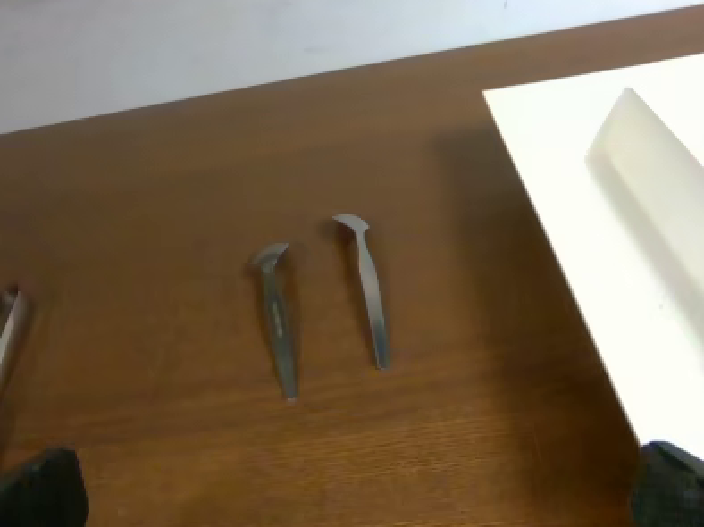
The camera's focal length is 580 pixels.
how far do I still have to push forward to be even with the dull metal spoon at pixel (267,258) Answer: 0.270 m.
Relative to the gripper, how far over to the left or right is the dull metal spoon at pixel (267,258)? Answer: Left: 0.062 m.
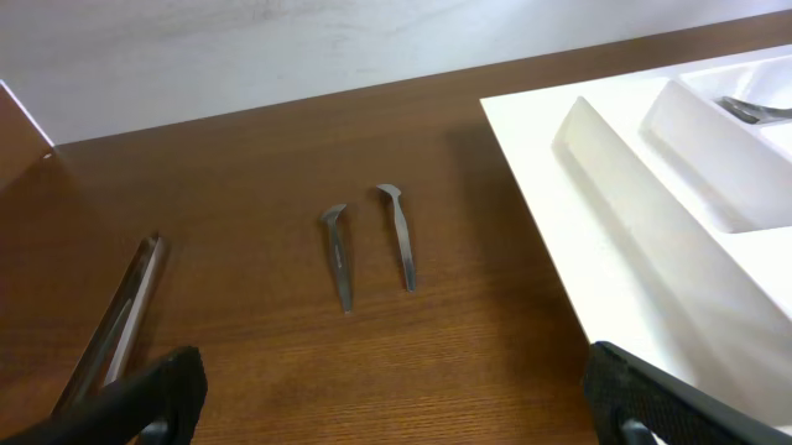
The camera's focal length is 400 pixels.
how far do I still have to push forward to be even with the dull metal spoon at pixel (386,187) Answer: 0.294 m.
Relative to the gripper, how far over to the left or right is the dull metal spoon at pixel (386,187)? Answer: Left: 0.011 m.
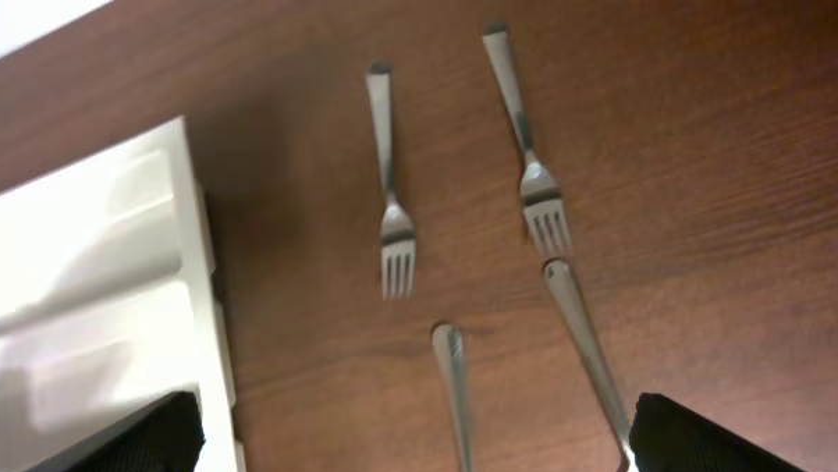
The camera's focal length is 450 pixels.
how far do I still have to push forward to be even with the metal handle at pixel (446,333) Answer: 0.180 m.
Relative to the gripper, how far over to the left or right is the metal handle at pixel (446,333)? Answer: Right: 0.021 m.
